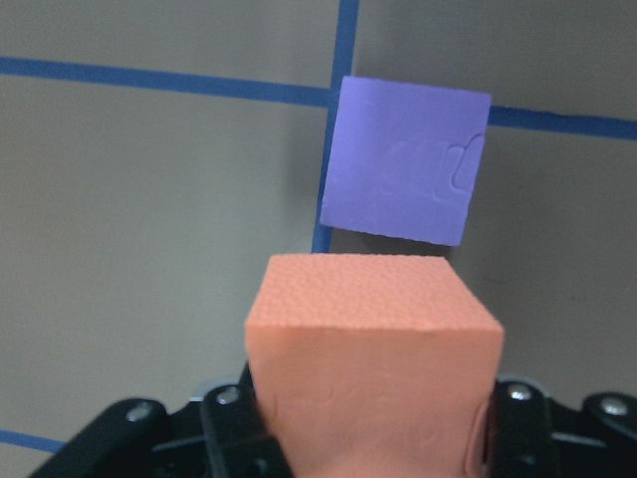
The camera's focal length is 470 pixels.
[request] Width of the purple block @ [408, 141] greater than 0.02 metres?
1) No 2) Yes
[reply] 2)
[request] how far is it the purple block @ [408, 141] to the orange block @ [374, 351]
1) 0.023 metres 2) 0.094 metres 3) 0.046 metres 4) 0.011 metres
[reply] 2)
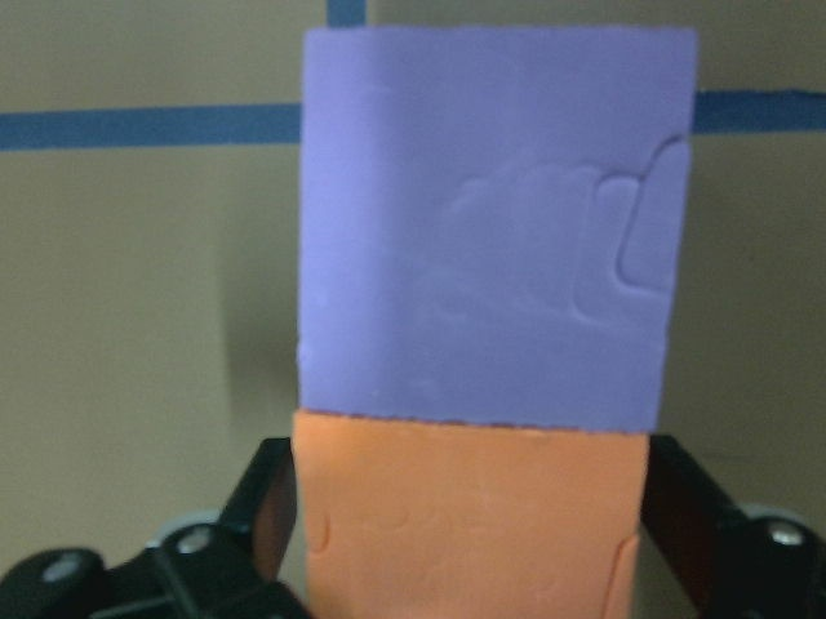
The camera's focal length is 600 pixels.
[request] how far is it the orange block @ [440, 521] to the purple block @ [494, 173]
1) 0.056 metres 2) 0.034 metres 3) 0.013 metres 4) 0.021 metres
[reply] 1)
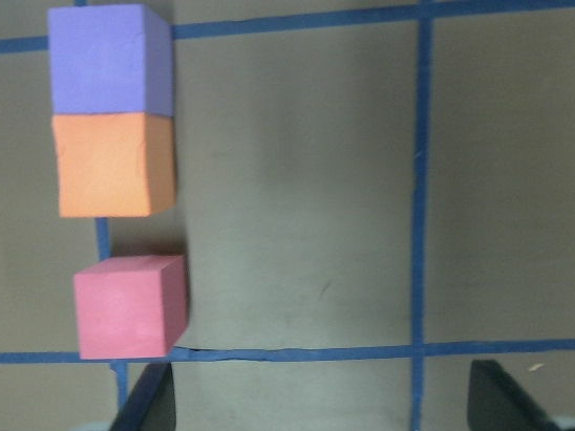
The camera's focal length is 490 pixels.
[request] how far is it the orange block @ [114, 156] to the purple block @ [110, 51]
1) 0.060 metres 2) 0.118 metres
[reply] 1)
